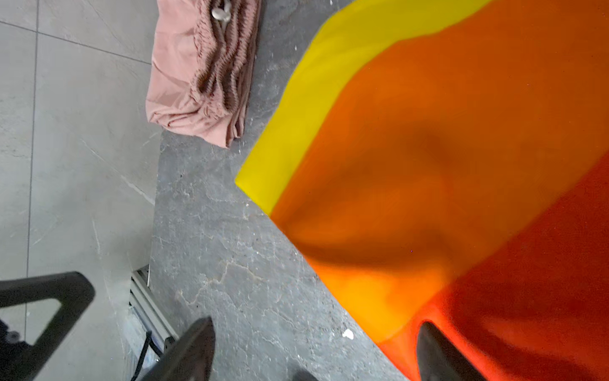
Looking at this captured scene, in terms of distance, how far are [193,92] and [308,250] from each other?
0.313m

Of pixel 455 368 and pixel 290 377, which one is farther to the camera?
pixel 290 377

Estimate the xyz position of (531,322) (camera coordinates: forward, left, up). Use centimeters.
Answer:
(9.0, -7.3, -3.9)

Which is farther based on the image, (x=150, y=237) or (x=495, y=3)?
(x=150, y=237)

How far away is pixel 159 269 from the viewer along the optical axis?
0.579 meters

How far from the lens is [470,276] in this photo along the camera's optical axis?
9.7cm

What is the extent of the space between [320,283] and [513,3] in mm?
256

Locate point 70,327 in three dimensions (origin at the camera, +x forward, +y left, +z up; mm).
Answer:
(147, 113, -62)

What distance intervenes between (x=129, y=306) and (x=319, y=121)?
77.1cm

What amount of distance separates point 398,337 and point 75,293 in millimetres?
148

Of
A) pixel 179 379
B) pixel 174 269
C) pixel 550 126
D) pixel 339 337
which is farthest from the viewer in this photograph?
pixel 174 269

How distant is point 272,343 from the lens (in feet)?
1.154

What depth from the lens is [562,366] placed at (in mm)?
86

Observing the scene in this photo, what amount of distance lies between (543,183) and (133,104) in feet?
2.262

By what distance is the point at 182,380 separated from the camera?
2.87 inches

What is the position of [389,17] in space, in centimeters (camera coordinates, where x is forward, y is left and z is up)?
(11.9, -3.8, 7.2)

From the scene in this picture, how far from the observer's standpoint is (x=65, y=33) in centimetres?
49.5

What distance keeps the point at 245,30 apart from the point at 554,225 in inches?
13.91

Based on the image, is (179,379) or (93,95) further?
(93,95)

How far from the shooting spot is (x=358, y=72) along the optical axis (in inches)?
4.08

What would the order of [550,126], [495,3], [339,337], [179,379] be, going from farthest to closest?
[339,337], [495,3], [550,126], [179,379]

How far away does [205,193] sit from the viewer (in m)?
0.451

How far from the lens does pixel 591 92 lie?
0.090 m
